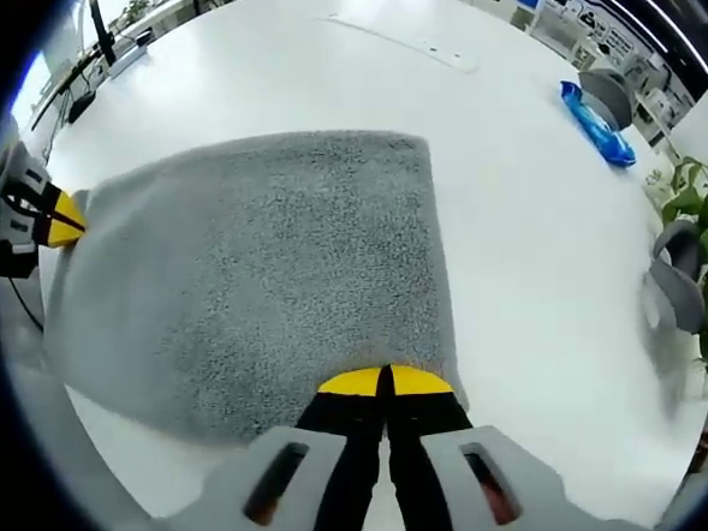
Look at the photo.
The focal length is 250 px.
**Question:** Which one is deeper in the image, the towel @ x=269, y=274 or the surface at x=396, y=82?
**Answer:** The surface at x=396, y=82 is deeper.

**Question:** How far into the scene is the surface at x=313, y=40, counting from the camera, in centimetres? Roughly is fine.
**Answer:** The camera is 23 cm from the surface at x=313, y=40.

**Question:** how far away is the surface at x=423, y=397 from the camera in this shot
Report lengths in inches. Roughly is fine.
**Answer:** It's about 3 in away.

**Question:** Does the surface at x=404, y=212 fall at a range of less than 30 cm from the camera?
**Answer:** yes

